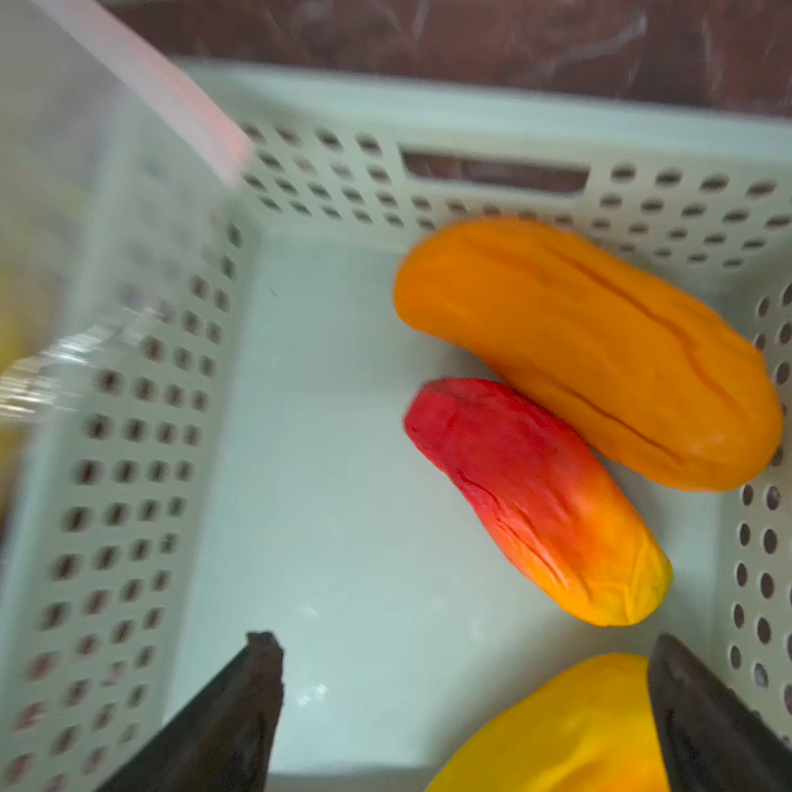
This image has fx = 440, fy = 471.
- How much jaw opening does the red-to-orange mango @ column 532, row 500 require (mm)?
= 49
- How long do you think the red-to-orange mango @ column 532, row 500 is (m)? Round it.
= 0.11
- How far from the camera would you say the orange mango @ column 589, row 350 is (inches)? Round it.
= 6
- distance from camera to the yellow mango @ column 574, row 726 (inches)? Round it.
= 6
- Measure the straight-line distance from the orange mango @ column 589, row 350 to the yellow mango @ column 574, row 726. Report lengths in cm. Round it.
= 12
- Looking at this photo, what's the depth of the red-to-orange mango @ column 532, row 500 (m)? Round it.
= 0.16
